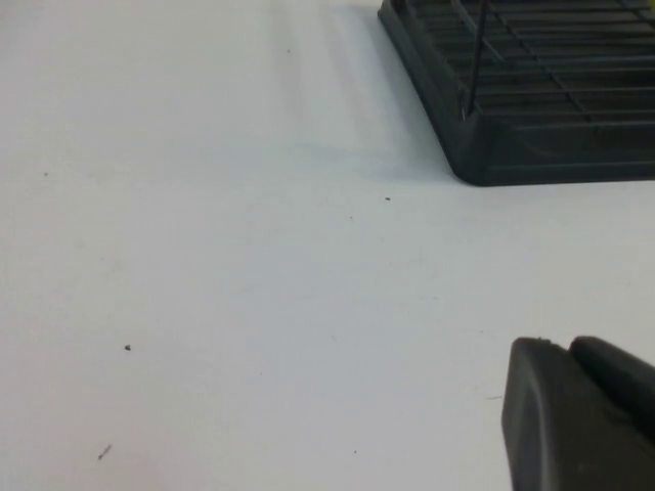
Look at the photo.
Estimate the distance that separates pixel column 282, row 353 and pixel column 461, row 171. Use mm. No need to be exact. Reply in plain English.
Just about 186 mm.
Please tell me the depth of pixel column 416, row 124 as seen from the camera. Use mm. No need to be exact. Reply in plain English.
481 mm from the camera.
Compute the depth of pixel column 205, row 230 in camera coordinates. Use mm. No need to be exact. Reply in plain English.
The depth is 382 mm.
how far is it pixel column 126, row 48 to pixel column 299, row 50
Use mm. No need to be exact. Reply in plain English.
The distance is about 171 mm.
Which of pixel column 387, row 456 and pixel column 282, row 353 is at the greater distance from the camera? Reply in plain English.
Pixel column 282, row 353 is further.
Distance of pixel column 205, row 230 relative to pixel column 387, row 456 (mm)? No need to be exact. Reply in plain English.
Around 186 mm, point to point.
